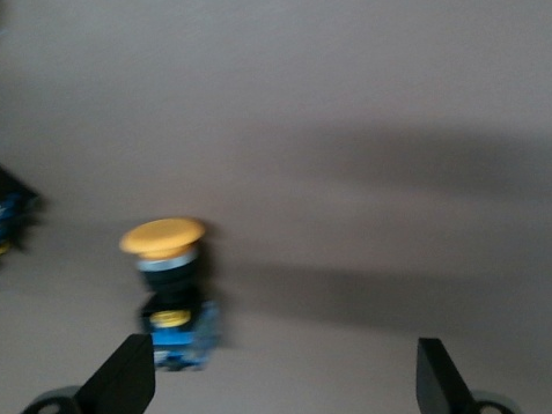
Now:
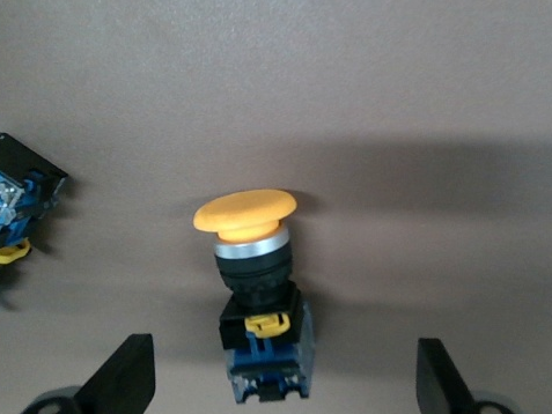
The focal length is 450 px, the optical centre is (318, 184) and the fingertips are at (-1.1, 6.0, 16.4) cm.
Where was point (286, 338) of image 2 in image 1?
[184, 328]
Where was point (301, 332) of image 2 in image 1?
[197, 324]
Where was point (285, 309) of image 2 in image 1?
[190, 306]
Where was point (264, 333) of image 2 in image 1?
[166, 324]
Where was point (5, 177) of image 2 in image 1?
out of view
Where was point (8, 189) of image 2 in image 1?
out of view
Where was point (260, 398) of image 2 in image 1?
[169, 369]
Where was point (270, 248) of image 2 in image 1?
[177, 264]
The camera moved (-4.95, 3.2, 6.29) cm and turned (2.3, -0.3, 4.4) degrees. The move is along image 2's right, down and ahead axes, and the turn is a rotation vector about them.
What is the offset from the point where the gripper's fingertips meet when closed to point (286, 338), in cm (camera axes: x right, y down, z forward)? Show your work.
Match in image 1: (184, 328)
Lens distortion: small
Corrected for the turn = (184, 328) rotated by (-2.3, 0.3, -4.4) degrees = (197, 358)
Disparity in x = 197 - 286 = -89 px
Pixels from centre = 197 - 318 = -121 px
Depth = (focal length * move right - pixels from centre * move ahead) / disparity = (450 * (-4.95) - (-121) * 6.29) / (-89) = (-2227.5 - (-761.09)) / (-89) = -1466.41 / (-89) = 16.5 cm
Right of the camera = (x - centre x) * depth / focal length = (286 - 318) * 16.5 / 450 = -1.2 cm
Down from the camera = (y - centre y) * depth / focal length = (338 - 184) * 16.5 / 450 = 5.6 cm
Offset = (right, down, depth) - fingertips = (-1.2, 5.6, 16.5) - (-1.1, 6.0, 16.4) = (-0.1, -0.4, 0.1) cm
Between the fingers? yes
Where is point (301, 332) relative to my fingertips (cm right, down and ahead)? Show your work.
Match in image 1: (197, 324)
Lens distortion: small
Corrected for the turn = (197, 324) rotated by (-2.3, 0.3, -4.4) degrees = (210, 353)
Disparity in x = 210 - 301 = -91 px
Pixels from centre = 210 - 318 = -108 px
Depth = (focal length * move right - pixels from centre * move ahead) / disparity = (450 * (-4.95) - (-108) * 6.29) / (-91) = (-2227.5 - (-679.32)) / (-91) = -1548.18 / (-91) = 17.0 cm
Right of the camera = (x - centre x) * depth / focal length = (301 - 318) * 17.0 / 450 = -0.6 cm
Down from the camera = (y - centre y) * depth / focal length = (332 - 184) * 17.0 / 450 = 5.6 cm
Offset = (right, down, depth) - fingertips = (-0.6, 5.6, 17.0) - (-1.1, 6.0, 16.4) = (0.5, -0.4, 0.6) cm
Between the fingers? maybe
